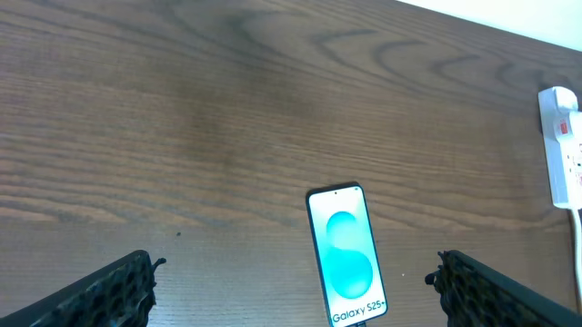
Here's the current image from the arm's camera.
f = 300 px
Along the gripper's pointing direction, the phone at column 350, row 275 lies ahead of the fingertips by 18 centimetres.
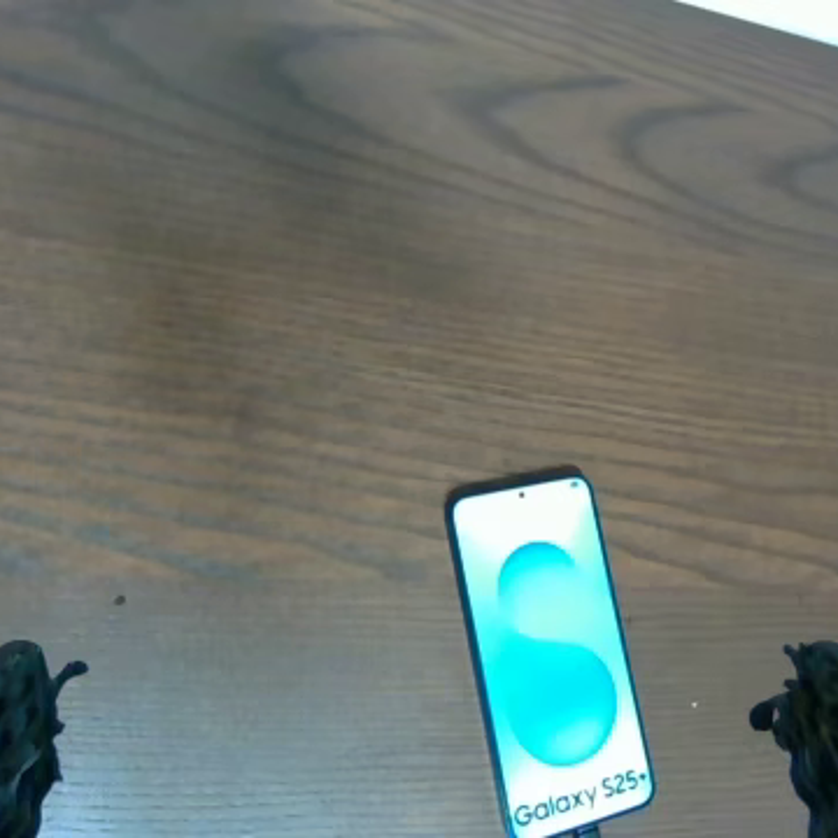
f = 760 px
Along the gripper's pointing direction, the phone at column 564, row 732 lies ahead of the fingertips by 18 centimetres.
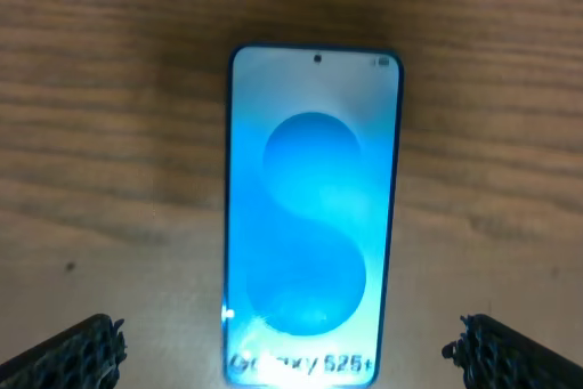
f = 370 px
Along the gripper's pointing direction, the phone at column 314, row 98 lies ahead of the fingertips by 9 centimetres.
